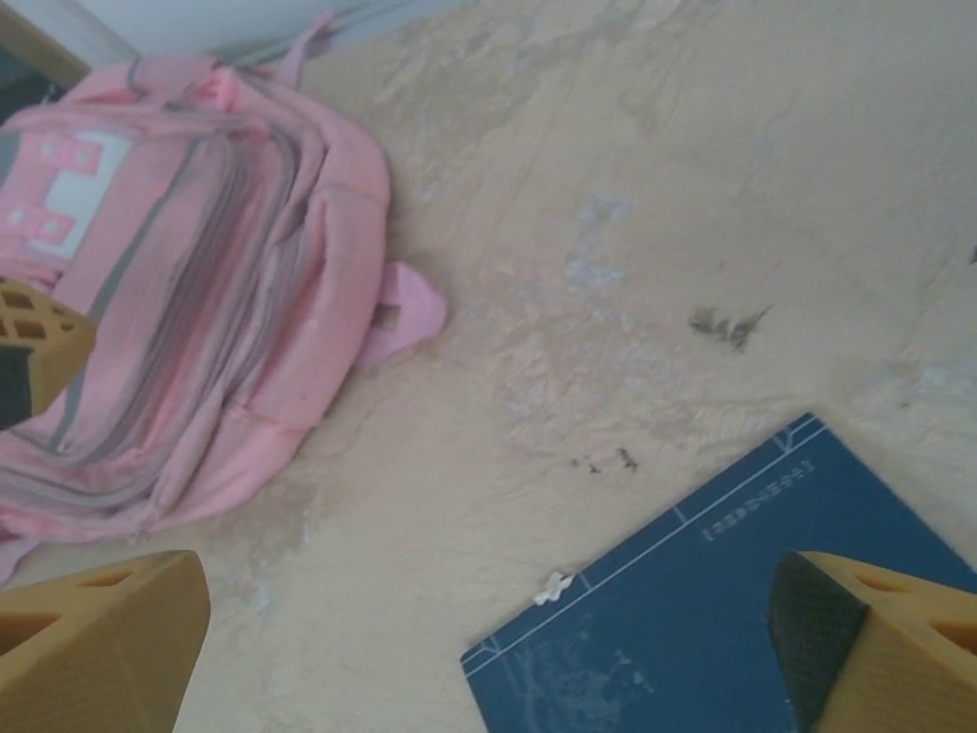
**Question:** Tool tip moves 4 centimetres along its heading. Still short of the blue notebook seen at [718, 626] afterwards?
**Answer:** yes

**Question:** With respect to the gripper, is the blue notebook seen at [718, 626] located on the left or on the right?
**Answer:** Right, that's it.

